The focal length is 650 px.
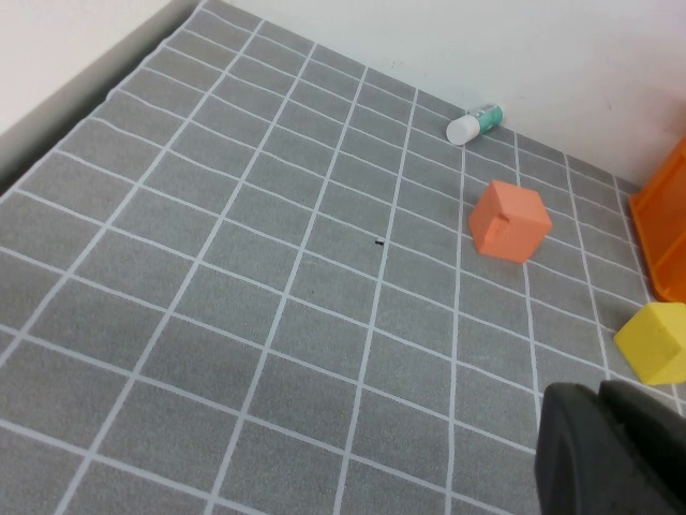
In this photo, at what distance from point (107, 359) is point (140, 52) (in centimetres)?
28.8

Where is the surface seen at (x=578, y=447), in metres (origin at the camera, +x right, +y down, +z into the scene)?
(0.032, 0.024, 0.087)

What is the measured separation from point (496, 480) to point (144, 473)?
0.158 m

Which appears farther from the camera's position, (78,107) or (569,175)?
(569,175)

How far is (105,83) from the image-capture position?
43.8cm

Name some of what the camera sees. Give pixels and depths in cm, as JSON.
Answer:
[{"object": "grey table", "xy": [268, 299], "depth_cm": 33.2}]

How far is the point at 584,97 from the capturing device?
560 millimetres

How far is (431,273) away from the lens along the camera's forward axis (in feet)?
1.299

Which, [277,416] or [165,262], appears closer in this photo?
[277,416]

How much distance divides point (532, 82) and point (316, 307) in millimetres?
336

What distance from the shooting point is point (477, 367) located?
35.0cm

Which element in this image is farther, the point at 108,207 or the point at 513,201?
the point at 513,201

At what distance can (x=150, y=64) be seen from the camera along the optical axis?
1.488 feet

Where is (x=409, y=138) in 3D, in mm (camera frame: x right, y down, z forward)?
(56, -101, 510)

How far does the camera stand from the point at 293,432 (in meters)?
0.281

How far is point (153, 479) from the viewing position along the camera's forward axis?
24.6 cm

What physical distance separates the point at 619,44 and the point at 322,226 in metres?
0.316

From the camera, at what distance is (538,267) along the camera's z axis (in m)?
0.441
